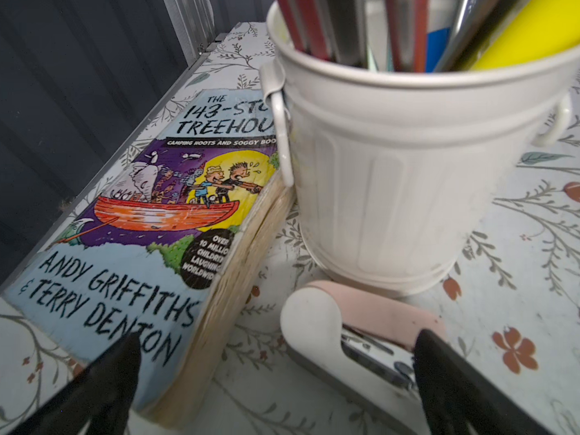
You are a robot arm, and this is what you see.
### to reach the white pail at column 414, row 165 do the jaws go right?
yes

### How far must I translate sideways so my jaws align with the book at column 155, row 216?
left by 0.070 m

### Where does the white pail at column 414, row 165 lie vertically with respect to the gripper's line of approach, according to the wrist camera?
up by 0.059 m

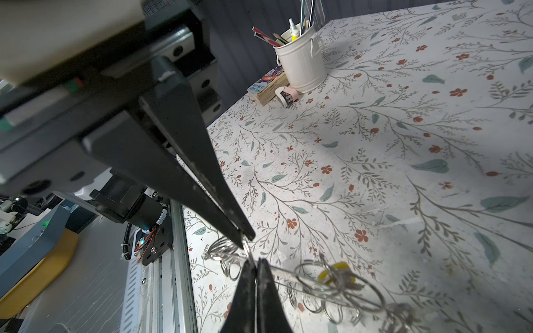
### to reach the yellow-tagged key at column 336, row 274 do the jaws go right?
yes

### Where does the yellow-tagged key at column 336, row 274 lie vertically with respect to the gripper's line of approach, according to the wrist camera?
down by 0.103 m

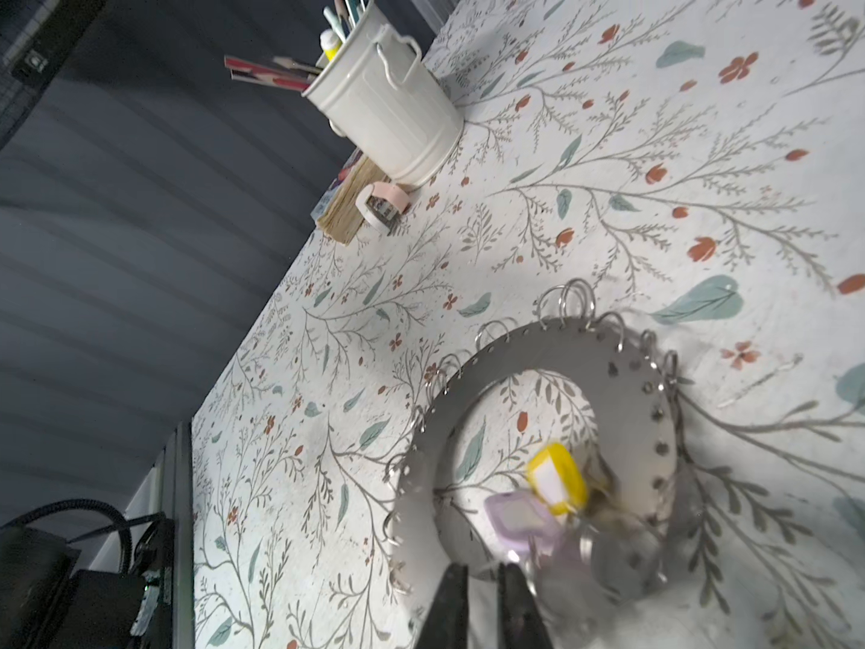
### to reach the lilac tag at column 519, row 518 do the jaws go right?
yes

